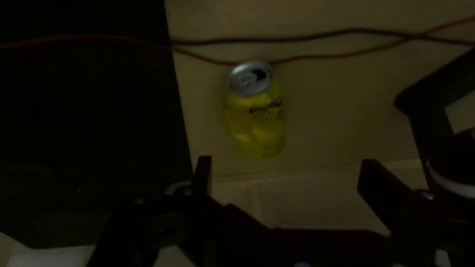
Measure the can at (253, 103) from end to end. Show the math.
Physical span ≈ 12.5 cm
Endpoints: (252, 61), (255, 158)
Span in pixels = sqrt((255 - 252)^2 + (158 - 61)^2) = 97 px
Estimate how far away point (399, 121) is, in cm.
42.5
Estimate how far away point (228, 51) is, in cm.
29.8
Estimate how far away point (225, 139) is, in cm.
41.3
